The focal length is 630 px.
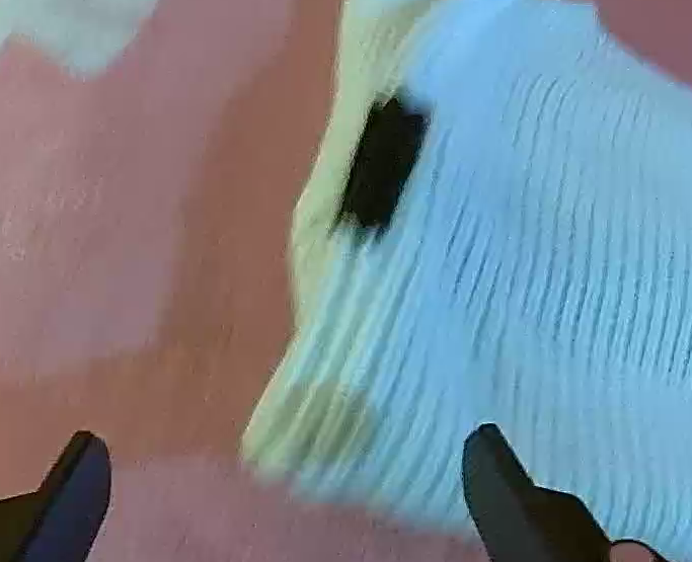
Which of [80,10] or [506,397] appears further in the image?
[80,10]

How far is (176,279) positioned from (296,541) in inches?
3.37

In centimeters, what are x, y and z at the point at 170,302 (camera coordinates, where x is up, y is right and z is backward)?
(-0.6, -5.2, -18.3)

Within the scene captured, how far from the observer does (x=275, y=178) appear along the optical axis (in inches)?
8.54

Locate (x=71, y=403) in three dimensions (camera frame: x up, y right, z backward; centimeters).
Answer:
(-3.4, -7.5, -15.9)

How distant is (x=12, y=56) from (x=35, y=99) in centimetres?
2.9

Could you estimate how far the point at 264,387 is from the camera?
179 mm

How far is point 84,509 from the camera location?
0.091 m

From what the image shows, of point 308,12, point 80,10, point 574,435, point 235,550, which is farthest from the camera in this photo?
point 308,12

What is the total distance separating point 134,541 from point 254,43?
0.656 feet

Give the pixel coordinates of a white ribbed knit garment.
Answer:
[638,292]

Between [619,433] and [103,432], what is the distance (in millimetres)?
157

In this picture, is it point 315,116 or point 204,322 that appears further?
point 315,116

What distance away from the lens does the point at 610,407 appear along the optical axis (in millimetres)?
188

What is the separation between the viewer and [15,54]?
0.697ft

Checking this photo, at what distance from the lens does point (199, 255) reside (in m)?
0.193

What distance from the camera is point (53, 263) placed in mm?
177

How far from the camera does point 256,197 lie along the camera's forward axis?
0.689 ft
